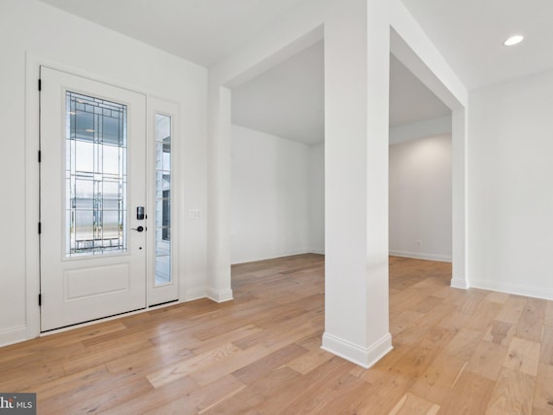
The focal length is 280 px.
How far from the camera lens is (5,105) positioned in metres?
2.45

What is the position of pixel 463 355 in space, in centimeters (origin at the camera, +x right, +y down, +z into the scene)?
(149, 118, 224)

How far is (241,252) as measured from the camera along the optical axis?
20.9ft

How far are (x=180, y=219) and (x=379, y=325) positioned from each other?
8.27 ft

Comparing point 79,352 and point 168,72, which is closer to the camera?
point 79,352

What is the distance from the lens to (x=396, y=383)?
188 cm

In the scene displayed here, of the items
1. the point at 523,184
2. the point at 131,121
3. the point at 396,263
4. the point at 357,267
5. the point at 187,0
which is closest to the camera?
the point at 357,267

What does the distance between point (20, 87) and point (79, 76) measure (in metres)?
0.49

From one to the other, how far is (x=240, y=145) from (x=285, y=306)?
404cm

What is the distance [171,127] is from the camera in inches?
138

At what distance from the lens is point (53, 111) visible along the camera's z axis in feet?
8.86

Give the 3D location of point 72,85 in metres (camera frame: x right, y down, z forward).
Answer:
(-2.00, -1.20, 2.80)

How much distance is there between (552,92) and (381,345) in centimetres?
399

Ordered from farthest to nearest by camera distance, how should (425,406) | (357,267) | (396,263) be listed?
(396,263)
(357,267)
(425,406)

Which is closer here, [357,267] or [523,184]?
[357,267]

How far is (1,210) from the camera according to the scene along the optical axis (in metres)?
2.43

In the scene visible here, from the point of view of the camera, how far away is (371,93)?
6.97ft

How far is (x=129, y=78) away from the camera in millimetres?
3166

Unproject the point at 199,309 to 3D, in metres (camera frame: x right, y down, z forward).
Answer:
(-0.89, 1.19, 3.30)

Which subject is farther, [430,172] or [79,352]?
[430,172]

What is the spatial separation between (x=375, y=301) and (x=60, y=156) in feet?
10.2

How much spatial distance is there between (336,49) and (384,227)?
4.90 ft

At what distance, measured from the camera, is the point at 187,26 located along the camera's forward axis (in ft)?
9.68
